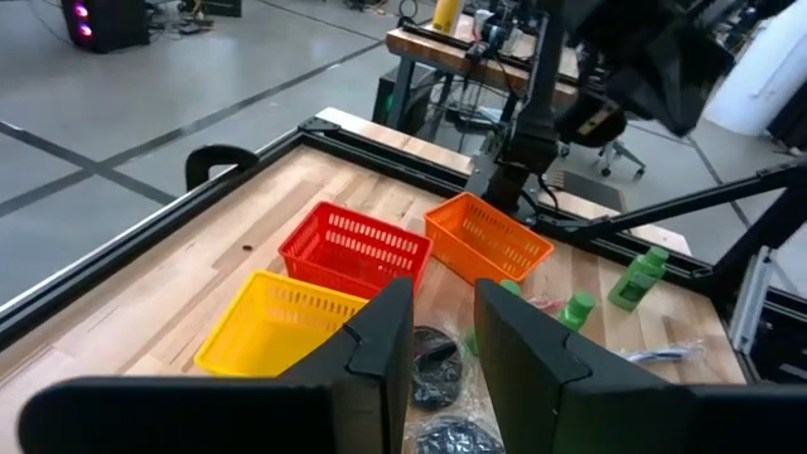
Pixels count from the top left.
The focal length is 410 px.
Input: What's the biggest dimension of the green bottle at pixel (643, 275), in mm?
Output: 98 mm
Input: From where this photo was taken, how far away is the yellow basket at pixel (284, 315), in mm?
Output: 413 mm
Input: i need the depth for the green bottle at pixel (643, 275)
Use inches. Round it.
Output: 21 in
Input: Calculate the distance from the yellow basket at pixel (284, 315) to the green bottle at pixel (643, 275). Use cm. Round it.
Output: 45 cm
